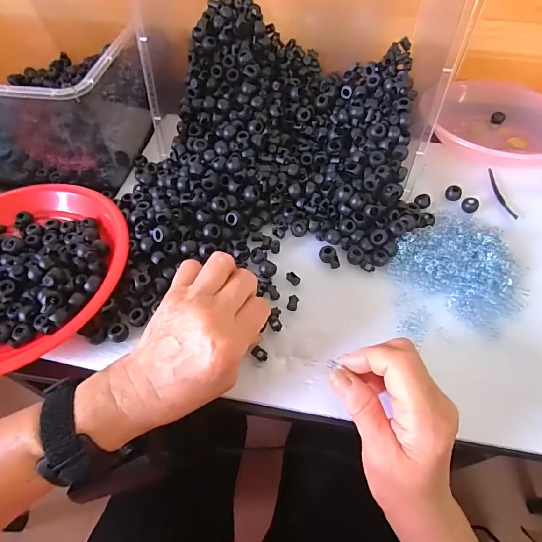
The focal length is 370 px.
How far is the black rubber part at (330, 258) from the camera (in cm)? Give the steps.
Edges: (331, 246), (331, 268)
Actual span ≈ 2.3 cm
Span in the image = 268 - 246 = 22 px
Distance = focal length × actual span / span in the image = 370 × 2.3 / 22 = 38.7 cm
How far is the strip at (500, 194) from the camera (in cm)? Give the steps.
Edges: (487, 169), (516, 219)
Actual span ≈ 6.9 cm
Span in the image = √((516 - 487)² + (219 - 169)²) = 58 px
Distance = focal length × actual span / span in the image = 370 × 6.9 / 58 = 44.0 cm
